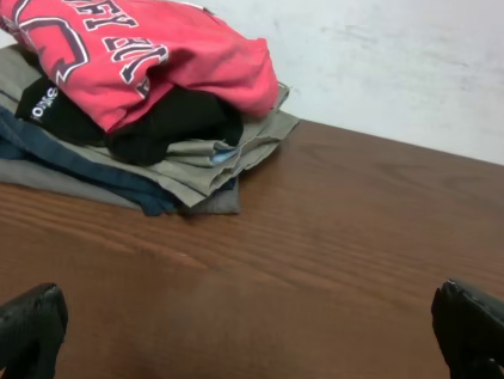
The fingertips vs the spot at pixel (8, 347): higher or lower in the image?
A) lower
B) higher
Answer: B
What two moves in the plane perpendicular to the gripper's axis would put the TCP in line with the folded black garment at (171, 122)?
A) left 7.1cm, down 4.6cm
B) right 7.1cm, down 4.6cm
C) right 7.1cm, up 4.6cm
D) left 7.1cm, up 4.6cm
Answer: A
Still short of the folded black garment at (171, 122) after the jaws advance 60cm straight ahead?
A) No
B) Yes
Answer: A
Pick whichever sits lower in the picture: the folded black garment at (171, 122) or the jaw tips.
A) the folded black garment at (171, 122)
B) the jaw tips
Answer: B
